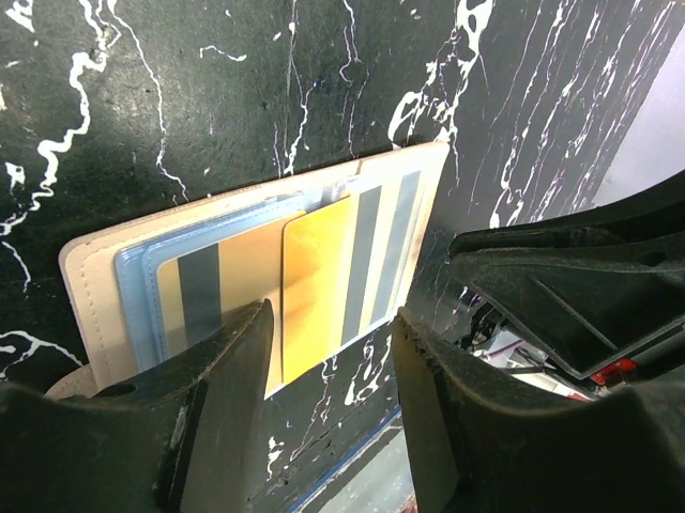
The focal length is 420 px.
Comparing how far the orange-yellow credit card at 317,282 and the spot at 510,97 are from the camera, the farther is the spot at 510,97.
Measured from the camera, the spot at 393,299 is twenty-four centimetres away.
The spot at 453,359 sits nine centimetres from the camera.
From the camera's viewpoint, the closer of the spot at 174,200 and the spot at 62,121 is the spot at 62,121.
Looking at the spot at 170,468 and the spot at 460,214, the camera sits closer to the spot at 170,468.
Measured in 3D, the distance from the spot at 453,359 to the orange-yellow credit card at 317,282 is eight centimetres.
